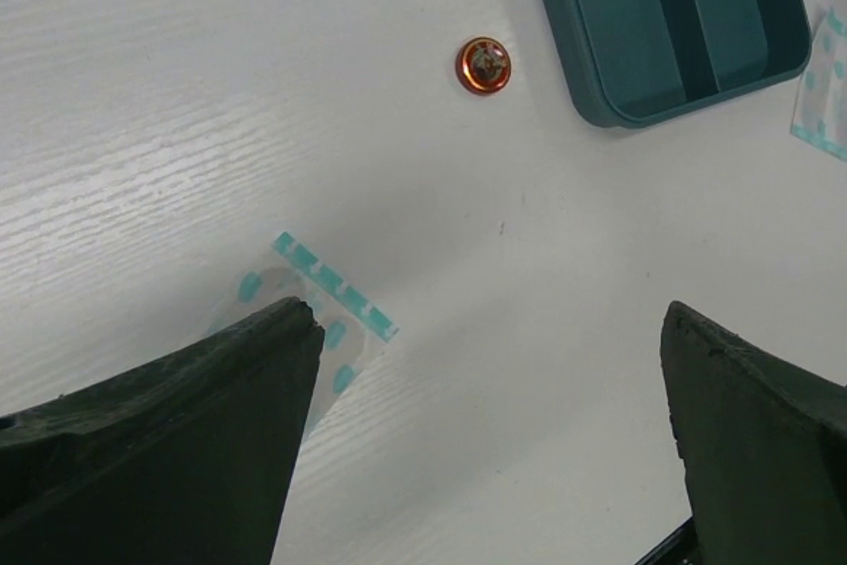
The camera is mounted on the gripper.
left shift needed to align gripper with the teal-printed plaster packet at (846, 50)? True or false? False.
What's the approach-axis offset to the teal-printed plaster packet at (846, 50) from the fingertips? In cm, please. Approx. 27.9 cm.
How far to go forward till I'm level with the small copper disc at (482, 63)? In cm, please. Approx. 16.4 cm.
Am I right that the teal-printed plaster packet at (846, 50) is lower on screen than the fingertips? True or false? False.
